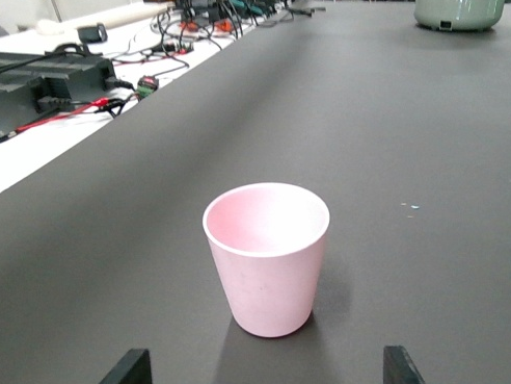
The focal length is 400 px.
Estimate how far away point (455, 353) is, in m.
0.256
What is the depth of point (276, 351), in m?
0.260
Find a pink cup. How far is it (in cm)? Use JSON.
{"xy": [265, 229], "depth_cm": 27.9}
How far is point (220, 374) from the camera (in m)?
0.247
